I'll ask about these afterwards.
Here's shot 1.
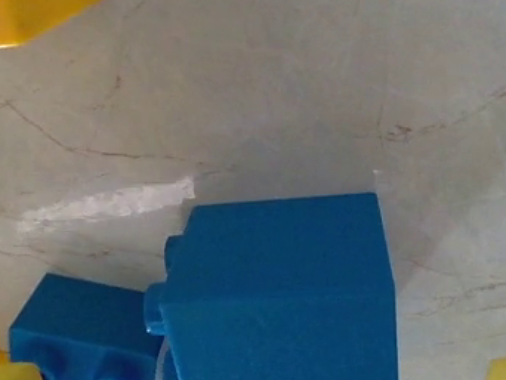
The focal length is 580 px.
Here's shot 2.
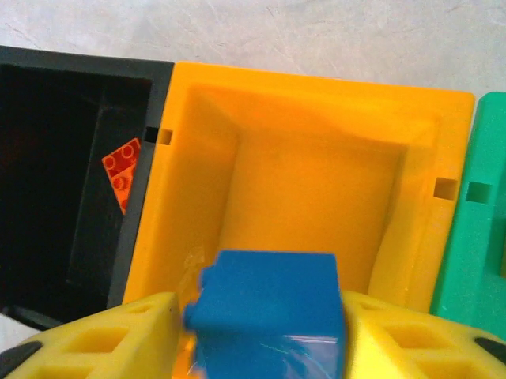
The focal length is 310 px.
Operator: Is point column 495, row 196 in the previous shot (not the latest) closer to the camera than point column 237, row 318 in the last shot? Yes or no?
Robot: no
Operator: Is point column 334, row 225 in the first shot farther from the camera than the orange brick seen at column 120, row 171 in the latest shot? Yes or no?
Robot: no
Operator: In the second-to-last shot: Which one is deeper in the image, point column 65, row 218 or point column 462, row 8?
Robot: point column 65, row 218
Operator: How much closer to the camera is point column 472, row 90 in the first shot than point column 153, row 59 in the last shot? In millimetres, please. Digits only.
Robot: 131
